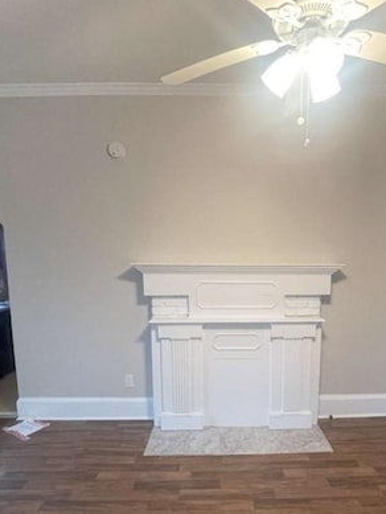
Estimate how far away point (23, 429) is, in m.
3.22
